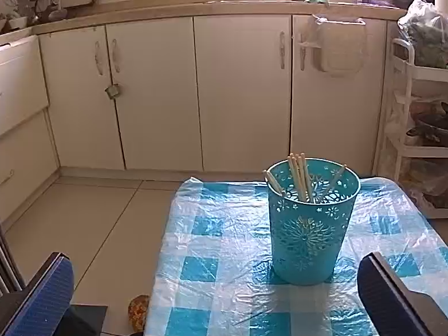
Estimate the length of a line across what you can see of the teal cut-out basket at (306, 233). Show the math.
True size ≈ 19.0 cm
Edge pixels: (313, 158), (313, 284)
Apparent size = 284 - 158 = 126 px
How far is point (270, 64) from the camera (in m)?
1.28
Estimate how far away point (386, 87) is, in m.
1.23
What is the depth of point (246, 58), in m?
1.29
